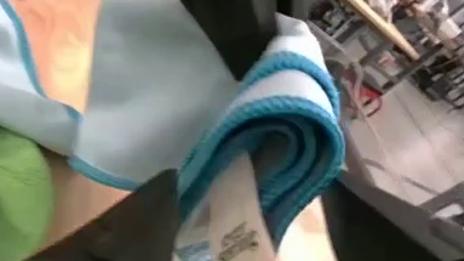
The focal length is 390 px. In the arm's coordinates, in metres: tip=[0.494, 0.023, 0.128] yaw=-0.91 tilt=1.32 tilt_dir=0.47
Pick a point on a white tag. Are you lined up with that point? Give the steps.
White tag: at (234, 242)
Where the gripper would land, going straight down: (249, 183)
Gap right in the picture ≈ -0.002 m
Gap up in the picture ≈ -0.015 m
Picture right, in the arm's axes = (cos(yaw), sin(yaw)) = (cos(-0.91), sin(-0.91)) = (0.614, -0.790)
Picture up, in the arm's axes = (-sin(yaw), cos(yaw)) = (0.790, 0.614)
Move = gap right · picture right + gap up · picture up = -0.002 · (0.614, -0.790) + (-0.015) · (0.790, 0.614) = (-0.013, -0.008) m
Goal = tip + move = (0.494, 0.023) + (-0.013, -0.008) = (0.481, 0.015) m
Length of the move = √((-0.013)² + (-0.008)²) = 0.015 m
Lined up (within 0.02 m)? 0.015 < 0.02, so yes
